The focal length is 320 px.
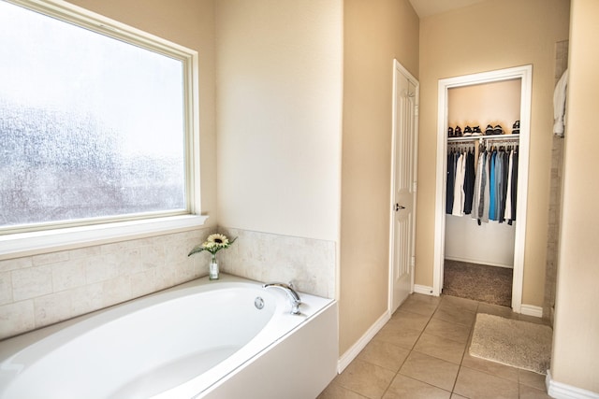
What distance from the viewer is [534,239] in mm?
2760

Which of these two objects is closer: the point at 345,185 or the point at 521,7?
the point at 345,185

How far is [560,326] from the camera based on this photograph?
171cm

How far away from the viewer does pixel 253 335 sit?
204 centimetres

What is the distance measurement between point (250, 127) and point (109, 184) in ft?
3.13

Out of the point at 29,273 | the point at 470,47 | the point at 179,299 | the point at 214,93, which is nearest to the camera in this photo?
the point at 29,273

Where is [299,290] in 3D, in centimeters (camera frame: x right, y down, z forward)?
(0, 60, 210)

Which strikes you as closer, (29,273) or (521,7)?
(29,273)

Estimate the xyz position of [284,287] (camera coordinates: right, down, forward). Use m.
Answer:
(-0.08, 0.50, 1.83)

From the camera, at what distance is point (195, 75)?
231 cm

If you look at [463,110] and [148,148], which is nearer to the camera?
[148,148]

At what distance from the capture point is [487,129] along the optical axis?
3.80 metres

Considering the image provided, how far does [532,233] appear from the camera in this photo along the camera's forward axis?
2766 millimetres

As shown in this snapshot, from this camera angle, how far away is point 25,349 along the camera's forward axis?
54.5 inches

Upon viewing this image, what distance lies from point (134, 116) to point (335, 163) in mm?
1291

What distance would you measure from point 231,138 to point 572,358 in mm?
2438

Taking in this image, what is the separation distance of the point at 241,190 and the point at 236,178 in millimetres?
104

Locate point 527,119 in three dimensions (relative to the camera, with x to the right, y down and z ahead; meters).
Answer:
(1.93, -0.68, 2.71)

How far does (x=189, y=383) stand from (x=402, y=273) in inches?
91.1

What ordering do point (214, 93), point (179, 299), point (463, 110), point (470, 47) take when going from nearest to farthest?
1. point (179, 299)
2. point (214, 93)
3. point (470, 47)
4. point (463, 110)

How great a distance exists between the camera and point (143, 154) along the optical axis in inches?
81.3

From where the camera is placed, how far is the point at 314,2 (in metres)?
1.93

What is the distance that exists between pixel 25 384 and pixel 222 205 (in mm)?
1479
